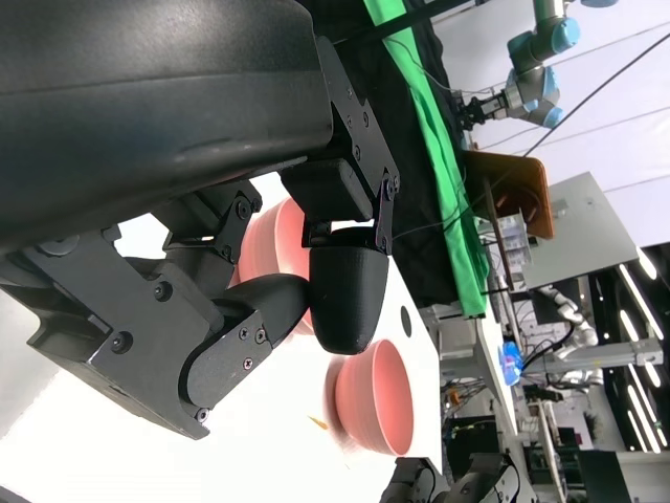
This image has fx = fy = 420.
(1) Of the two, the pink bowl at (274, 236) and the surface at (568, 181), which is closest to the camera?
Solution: The pink bowl at (274, 236).
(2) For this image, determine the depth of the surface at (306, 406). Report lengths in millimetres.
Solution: 379 mm.
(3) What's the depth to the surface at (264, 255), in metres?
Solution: 0.308 m.
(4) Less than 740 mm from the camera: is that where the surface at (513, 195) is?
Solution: Nope.
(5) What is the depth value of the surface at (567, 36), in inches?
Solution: 43.7 in.
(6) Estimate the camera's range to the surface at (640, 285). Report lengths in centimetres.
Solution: 385.5 cm.
